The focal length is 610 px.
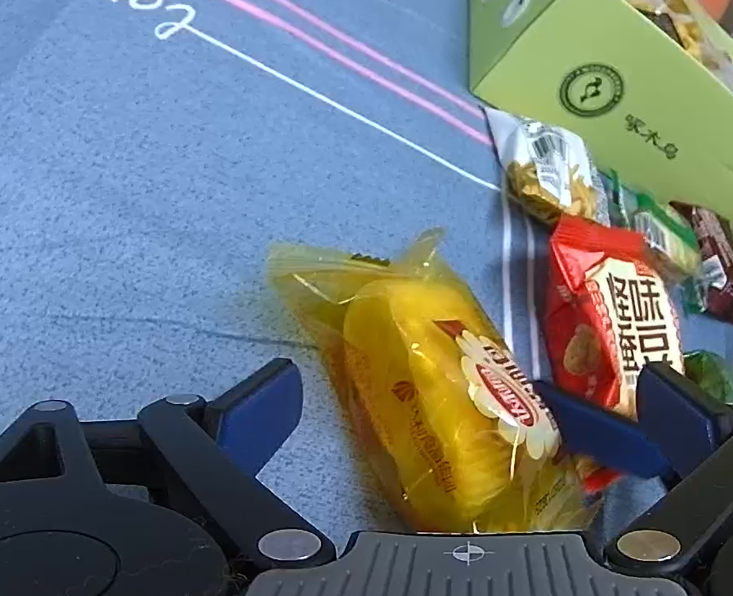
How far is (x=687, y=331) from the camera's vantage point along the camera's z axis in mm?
303

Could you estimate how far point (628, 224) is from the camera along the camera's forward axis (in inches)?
11.65

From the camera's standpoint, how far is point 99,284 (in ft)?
0.52

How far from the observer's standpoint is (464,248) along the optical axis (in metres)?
0.24

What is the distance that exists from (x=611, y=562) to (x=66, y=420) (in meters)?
0.08

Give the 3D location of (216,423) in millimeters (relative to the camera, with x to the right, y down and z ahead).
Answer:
(-27, 23, 107)

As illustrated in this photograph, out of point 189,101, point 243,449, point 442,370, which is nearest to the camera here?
point 243,449

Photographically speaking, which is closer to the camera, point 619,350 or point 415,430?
point 415,430

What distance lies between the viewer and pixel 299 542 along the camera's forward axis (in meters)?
0.07

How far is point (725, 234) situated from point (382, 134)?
0.23m

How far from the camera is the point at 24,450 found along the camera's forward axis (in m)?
0.08

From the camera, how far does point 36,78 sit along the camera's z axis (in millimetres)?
171

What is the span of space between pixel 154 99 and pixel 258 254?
0.07 m

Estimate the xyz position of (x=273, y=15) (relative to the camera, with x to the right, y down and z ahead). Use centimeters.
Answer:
(-4.5, -12.2, 24.7)

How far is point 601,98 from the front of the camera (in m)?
0.29

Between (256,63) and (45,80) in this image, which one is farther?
(256,63)

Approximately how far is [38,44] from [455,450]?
0.606ft

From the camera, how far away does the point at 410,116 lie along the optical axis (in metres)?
0.26

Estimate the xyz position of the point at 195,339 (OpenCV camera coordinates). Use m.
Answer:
(-0.048, 0.012, 0.167)

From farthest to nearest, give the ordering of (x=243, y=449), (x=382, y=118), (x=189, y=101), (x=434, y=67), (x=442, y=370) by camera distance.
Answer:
(x=434, y=67) → (x=382, y=118) → (x=189, y=101) → (x=442, y=370) → (x=243, y=449)

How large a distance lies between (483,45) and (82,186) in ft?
0.74

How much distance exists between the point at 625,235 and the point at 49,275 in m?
0.21

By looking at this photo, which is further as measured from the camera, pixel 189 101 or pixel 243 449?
pixel 189 101
